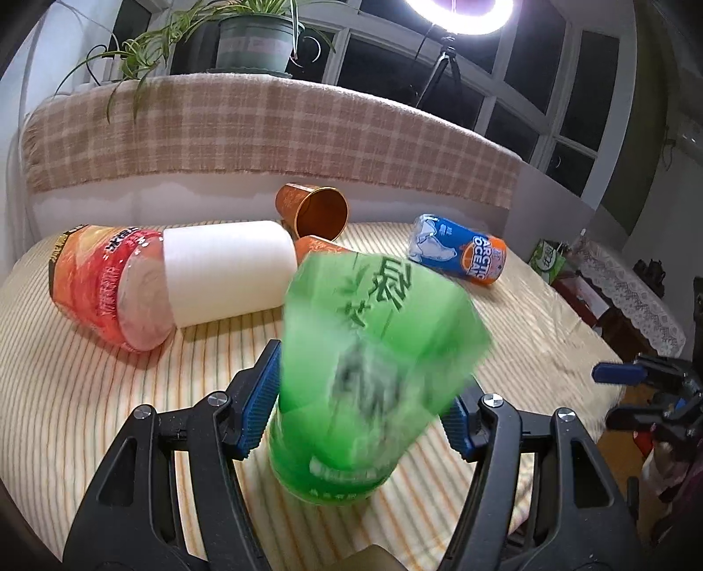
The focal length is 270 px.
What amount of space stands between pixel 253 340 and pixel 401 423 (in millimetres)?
147

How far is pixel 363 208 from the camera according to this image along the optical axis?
42.2cm

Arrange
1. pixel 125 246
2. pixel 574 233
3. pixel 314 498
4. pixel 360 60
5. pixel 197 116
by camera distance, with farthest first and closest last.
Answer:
1. pixel 360 60
2. pixel 574 233
3. pixel 197 116
4. pixel 125 246
5. pixel 314 498

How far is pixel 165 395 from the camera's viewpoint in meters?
0.13

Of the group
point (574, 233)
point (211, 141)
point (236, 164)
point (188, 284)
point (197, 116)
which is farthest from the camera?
point (574, 233)

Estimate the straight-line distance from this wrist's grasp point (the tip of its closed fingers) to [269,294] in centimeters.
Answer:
8.8

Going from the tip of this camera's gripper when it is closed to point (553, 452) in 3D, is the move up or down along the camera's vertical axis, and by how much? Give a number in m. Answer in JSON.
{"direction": "down", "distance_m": 0.016}

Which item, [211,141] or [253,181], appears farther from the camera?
[253,181]

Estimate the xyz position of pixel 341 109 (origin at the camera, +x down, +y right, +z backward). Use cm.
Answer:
(-22.4, -1.5, -30.8)

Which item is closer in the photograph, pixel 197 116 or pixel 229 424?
pixel 229 424

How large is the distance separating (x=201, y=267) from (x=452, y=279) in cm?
29.1

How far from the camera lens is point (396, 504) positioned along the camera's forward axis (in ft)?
0.37

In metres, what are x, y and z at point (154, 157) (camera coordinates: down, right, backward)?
(-0.154, -0.251, -0.248)

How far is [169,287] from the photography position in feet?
0.45

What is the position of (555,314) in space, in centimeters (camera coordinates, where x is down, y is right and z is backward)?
(5.4, 30.7, -32.4)

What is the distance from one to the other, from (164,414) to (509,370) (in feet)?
0.89

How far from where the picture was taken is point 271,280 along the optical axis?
186 millimetres

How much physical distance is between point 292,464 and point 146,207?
1.211 feet

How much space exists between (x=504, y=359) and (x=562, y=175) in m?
2.00

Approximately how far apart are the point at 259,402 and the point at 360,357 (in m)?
0.04

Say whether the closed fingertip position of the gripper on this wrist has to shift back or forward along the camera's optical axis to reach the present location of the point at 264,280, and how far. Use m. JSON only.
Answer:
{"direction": "forward", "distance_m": 0.052}

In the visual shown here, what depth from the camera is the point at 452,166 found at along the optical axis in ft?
1.39

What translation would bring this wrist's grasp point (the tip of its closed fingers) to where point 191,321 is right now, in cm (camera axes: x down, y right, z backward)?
(-0.5, -11.1, -3.1)

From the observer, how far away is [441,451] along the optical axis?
14.7 centimetres

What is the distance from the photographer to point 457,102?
1116 mm

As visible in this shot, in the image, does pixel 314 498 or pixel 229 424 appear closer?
pixel 229 424

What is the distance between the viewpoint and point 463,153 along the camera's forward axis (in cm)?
41.6
